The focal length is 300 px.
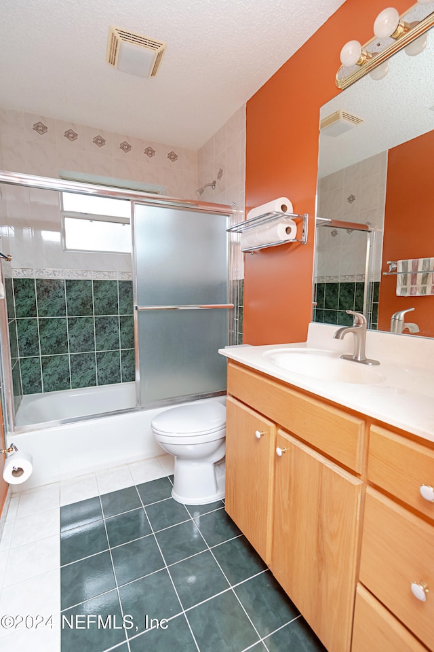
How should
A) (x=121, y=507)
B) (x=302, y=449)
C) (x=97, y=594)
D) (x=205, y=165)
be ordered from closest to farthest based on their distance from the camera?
(x=302, y=449) < (x=97, y=594) < (x=121, y=507) < (x=205, y=165)

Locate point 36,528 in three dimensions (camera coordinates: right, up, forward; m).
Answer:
(-0.86, -0.96, 1.42)

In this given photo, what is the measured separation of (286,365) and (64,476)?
4.95 ft

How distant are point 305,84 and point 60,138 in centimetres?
180

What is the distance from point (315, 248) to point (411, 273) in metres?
0.52

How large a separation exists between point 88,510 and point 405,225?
1936 mm

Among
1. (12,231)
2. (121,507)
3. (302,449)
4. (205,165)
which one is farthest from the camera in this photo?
(205,165)

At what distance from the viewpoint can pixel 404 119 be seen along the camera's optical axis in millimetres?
1087

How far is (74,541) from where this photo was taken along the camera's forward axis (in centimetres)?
135

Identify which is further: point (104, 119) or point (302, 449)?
point (104, 119)

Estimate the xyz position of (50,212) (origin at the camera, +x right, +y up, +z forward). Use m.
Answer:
(-1.28, 0.87, 2.31)

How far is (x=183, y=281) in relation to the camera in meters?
2.02

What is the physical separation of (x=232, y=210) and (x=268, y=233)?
64 centimetres

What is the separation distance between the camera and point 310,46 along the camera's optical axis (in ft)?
4.90

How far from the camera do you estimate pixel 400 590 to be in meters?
0.63

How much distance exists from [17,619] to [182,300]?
63.5 inches

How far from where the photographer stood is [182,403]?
2.11 m

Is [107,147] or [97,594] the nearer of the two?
[97,594]

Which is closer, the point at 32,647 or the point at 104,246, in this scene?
the point at 32,647

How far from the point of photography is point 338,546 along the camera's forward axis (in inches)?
30.4

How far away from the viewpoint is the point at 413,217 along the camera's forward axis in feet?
3.46

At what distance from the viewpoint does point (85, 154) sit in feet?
7.72

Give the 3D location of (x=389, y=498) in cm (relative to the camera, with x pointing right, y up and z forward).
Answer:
(38, -38, 66)
